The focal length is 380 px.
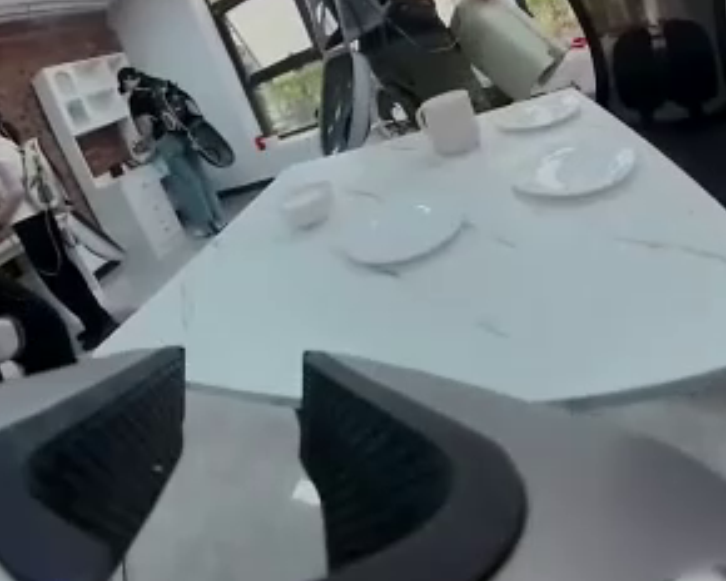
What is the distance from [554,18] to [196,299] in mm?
3258

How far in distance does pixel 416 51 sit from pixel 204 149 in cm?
180.0

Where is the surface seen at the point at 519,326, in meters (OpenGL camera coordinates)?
(0.121, -0.031, -0.312)

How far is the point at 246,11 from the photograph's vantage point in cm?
278.5

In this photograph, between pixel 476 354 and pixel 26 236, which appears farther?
pixel 26 236

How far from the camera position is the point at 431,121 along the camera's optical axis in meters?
0.624

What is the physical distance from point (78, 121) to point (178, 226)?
1303mm

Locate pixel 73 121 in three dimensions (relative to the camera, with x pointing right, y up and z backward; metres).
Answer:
(-2.333, 1.287, -2.255)

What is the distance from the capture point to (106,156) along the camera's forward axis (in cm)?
271.7

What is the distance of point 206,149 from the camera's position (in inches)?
91.94

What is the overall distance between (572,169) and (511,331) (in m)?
0.270

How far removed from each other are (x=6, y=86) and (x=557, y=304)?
3673mm

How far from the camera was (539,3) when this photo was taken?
2359mm

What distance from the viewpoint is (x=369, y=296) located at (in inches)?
15.90

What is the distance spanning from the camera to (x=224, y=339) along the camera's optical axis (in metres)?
0.408

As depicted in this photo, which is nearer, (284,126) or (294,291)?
(294,291)

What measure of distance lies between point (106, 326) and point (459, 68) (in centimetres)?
220.6

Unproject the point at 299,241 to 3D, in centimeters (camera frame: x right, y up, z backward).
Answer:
(-9.3, 7.1, -56.4)

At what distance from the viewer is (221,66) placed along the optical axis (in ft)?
9.419

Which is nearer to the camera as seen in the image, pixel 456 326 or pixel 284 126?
pixel 456 326

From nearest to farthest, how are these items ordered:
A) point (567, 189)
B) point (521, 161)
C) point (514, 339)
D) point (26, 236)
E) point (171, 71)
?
point (514, 339) < point (567, 189) < point (521, 161) < point (26, 236) < point (171, 71)

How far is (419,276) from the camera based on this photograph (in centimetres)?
40.6

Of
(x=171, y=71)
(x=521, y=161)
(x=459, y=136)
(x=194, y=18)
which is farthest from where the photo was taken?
(x=171, y=71)
